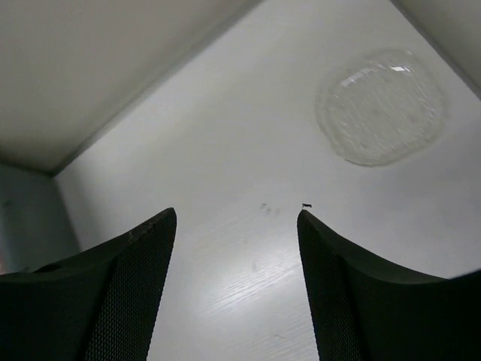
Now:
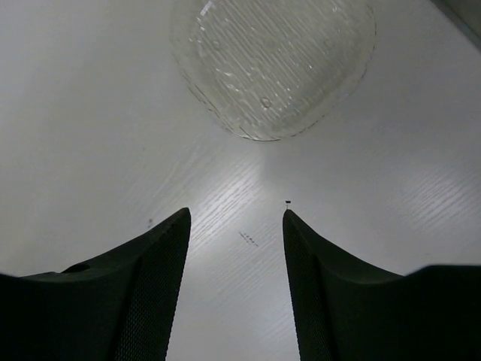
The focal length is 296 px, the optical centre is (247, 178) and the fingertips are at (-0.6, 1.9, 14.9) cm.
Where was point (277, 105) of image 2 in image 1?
[371, 147]
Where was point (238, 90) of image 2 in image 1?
[348, 134]
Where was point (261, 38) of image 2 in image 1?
[370, 107]
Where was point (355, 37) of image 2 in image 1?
[431, 117]
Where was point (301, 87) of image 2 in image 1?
[389, 140]
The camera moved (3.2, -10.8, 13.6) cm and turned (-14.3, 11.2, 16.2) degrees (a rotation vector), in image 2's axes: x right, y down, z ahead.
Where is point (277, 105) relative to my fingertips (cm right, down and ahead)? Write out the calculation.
In image 1: (371, 147)
Lens distortion: small
With the camera's turn undone = (371, 147) rotated by (14.3, -11.2, -16.2) degrees = (290, 47)
Parallax in y = 47 - 105 = -58 px
Pixels from centre = 47 - 178 = -131 px
Depth = (focal length * move down - pixels from centre * move ahead) / parallax = (296 * (-10.8) - (-131) * 13.6) / (-58) = (-3196.8 - (-1781.6)) / (-58) = -1415.2 / (-58) = 24.4 cm
Right of the camera = (x - centre x) * depth / focal length = (277 - 247) * 24.4 / 296 = 2.5 cm
Down from the camera = (y - centre y) * depth / focal length = (105 - 178) * 24.4 / 296 = -6.0 cm
Offset = (right, down, depth) - fingertips = (2.5, -6.0, 24.4) - (-0.6, 1.9, 14.9) = (3.1, -7.9, 9.5) cm
Would the fingertips close on that exact spot? no
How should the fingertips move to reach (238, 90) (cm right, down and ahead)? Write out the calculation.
In image 1: (348, 134)
Lens distortion: small
With the camera's turn undone = (348, 134) rotated by (14.3, -11.2, -16.2) degrees = (265, 38)
Parallax in y = 38 - 90 = -52 px
Pixels from centre = 38 - 178 = -140 px
Depth = (focal length * move down - pixels from centre * move ahead) / parallax = (296 * (-10.8) - (-140) * 13.6) / (-52) = (-3196.8 - (-1904)) / (-52) = -1292.8 / (-52) = 24.9 cm
Right of the camera = (x - centre x) * depth / focal length = (238 - 247) * 24.9 / 296 = -0.8 cm
Down from the camera = (y - centre y) * depth / focal length = (90 - 178) * 24.9 / 296 = -7.4 cm
Offset = (right, down, depth) - fingertips = (-0.8, -7.4, 24.9) - (-0.6, 1.9, 14.9) = (-0.2, -9.3, 10.0) cm
Would the fingertips close on that exact spot? no
